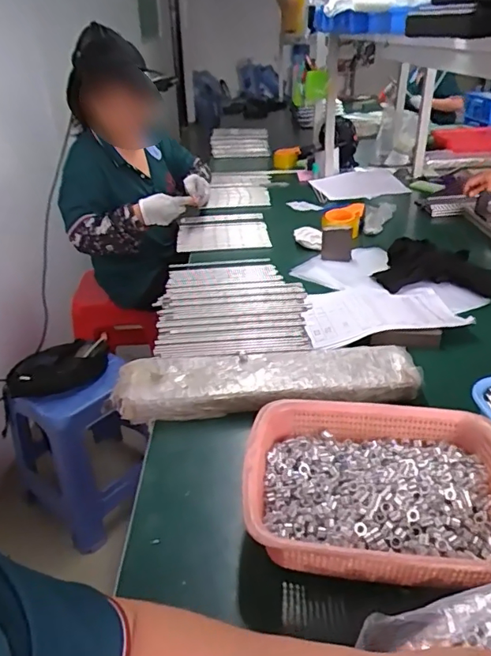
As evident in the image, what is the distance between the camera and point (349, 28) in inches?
43.65

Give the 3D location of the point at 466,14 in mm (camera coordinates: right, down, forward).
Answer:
(245, -347, 553)

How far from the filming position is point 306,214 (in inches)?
56.26

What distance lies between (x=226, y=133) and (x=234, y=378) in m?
1.537

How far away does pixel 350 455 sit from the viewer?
0.595 meters

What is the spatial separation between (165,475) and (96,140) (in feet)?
3.031

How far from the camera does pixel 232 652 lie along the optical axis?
0.365 meters

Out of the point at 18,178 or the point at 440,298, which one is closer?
the point at 440,298

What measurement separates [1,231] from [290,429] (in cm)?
104.6

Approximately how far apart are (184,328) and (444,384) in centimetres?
47.9

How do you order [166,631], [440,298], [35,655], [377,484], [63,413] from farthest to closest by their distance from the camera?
[63,413] > [440,298] > [377,484] > [166,631] > [35,655]

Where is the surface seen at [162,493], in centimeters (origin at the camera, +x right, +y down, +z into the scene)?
(-10.1, 20.1, 60.6)

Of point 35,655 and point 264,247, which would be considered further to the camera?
point 264,247

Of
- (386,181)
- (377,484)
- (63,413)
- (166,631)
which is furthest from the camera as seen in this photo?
(386,181)

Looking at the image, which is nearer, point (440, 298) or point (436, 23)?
point (436, 23)

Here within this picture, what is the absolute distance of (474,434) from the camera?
0.598 m

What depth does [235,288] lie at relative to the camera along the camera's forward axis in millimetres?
947

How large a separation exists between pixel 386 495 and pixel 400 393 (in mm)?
227

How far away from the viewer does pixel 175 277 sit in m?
1.119

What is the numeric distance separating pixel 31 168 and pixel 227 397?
0.900 m

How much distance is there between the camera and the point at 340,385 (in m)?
0.723

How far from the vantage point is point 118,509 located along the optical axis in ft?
4.276

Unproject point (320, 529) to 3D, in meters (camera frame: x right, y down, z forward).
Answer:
(0.078, 0.211, 0.522)
